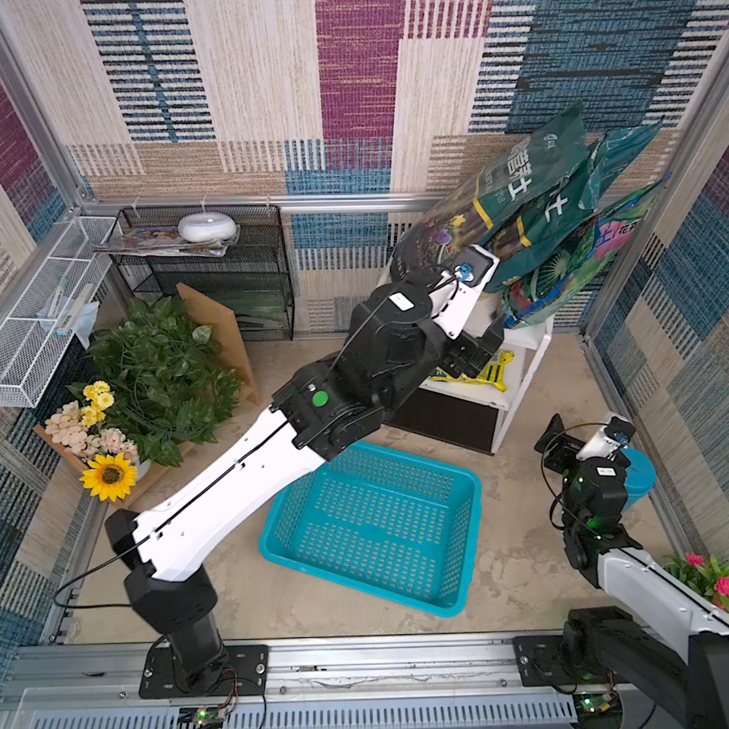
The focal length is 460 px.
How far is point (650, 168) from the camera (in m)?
0.927
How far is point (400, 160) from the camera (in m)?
0.910
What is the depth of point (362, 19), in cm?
72.0
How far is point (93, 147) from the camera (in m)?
0.871
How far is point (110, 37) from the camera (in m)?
0.735
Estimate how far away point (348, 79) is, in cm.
78.9
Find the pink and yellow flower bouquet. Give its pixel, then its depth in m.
(78, 426), 0.756 m
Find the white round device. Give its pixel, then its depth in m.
(205, 226), 0.878 m
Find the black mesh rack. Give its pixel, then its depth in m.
(253, 279), 1.129 m
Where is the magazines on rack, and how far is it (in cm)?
(159, 240), 92.7 cm
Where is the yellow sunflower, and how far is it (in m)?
(108, 477), 0.712 m
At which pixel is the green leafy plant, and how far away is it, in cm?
(152, 362), 83.8 cm
